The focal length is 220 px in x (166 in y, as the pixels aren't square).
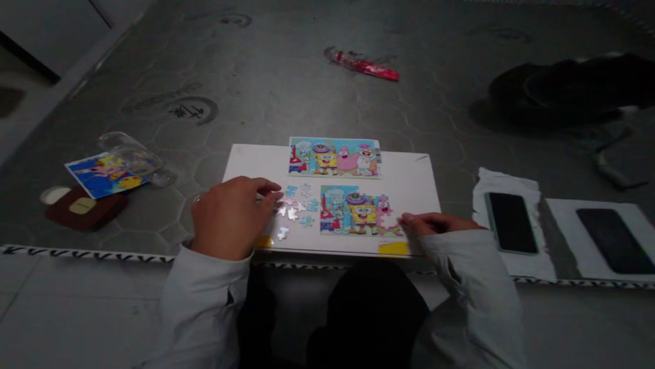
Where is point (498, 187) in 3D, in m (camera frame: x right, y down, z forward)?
(0.372, 0.009, 0.546)

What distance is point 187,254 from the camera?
187mm

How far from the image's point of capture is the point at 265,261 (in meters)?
0.409

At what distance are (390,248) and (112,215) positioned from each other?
0.527m

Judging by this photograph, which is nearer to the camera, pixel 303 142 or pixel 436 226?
pixel 436 226

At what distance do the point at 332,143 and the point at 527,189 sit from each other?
0.468 m

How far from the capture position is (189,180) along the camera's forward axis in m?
0.456

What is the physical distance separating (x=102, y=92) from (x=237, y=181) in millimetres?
687

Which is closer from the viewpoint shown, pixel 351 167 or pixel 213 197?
pixel 213 197

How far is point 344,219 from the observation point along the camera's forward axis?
13.30 inches

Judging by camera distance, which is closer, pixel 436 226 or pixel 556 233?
pixel 436 226

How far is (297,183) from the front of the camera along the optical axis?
352mm

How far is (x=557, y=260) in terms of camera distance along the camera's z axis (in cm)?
50.1

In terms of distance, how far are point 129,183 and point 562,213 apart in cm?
92.2

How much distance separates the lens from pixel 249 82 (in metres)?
0.636

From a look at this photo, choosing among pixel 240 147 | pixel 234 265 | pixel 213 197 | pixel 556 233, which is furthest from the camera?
pixel 556 233

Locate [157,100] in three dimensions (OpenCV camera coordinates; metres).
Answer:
(-0.463, -0.300, 0.547)

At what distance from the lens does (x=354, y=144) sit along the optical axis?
40.2cm

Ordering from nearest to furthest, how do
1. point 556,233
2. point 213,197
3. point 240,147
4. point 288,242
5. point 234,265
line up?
point 234,265
point 213,197
point 288,242
point 240,147
point 556,233

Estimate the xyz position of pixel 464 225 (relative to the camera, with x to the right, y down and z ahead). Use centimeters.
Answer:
(16.2, 6.5, 29.2)

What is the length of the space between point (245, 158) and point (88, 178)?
363mm

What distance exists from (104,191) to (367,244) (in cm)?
51.1

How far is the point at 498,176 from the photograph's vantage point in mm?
564
